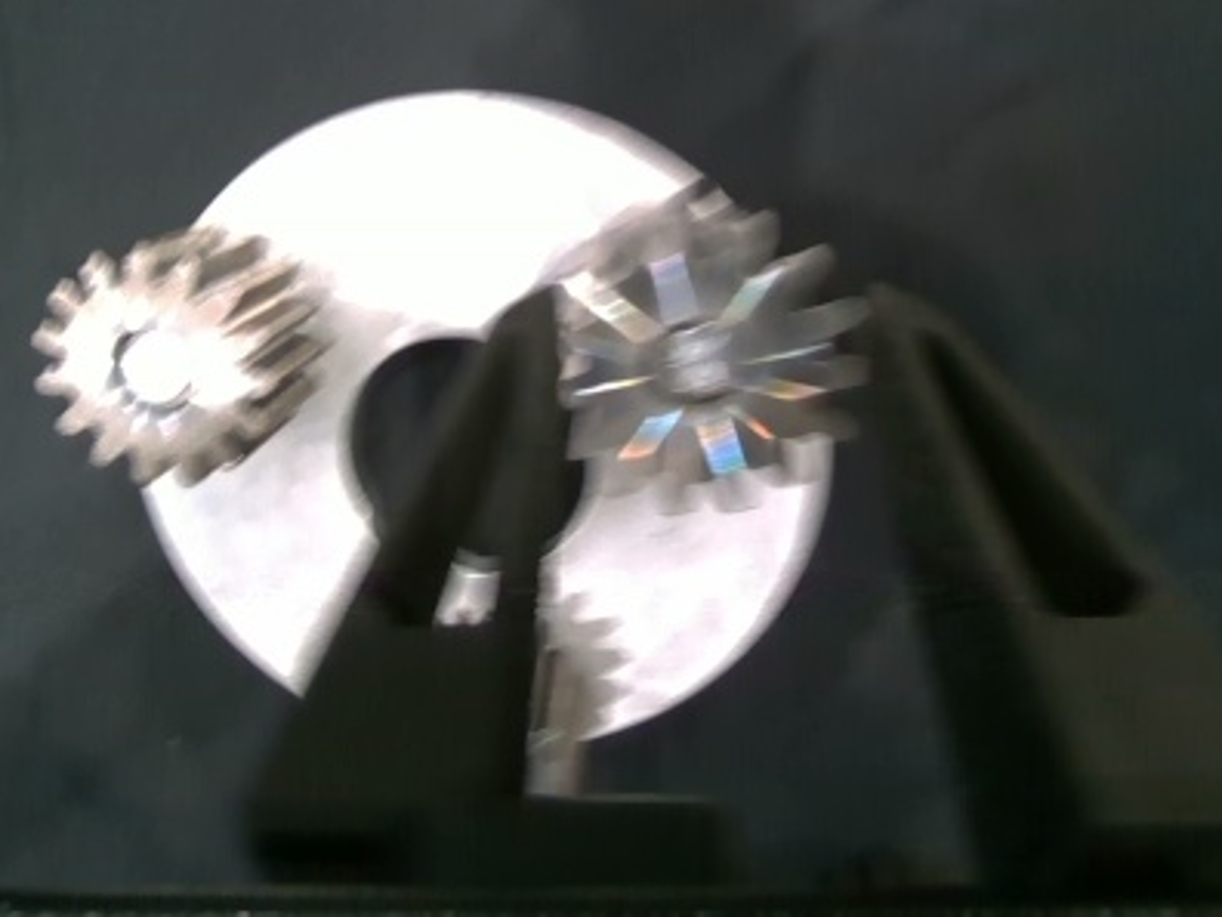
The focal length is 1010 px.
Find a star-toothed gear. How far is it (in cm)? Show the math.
Location: (183, 350)
Edges: (46, 393), (300, 329)
Apparent span = √((300 − 46)² + (393 − 329)²) = 262 px
Physical span ≈ 4.7 cm
Distance from the camera = focal length × physical span / apparent span = 1010 × 4.7 / 262 = 18.1 cm
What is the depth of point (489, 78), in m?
0.18
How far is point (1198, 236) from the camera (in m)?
0.18
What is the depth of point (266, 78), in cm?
18.6
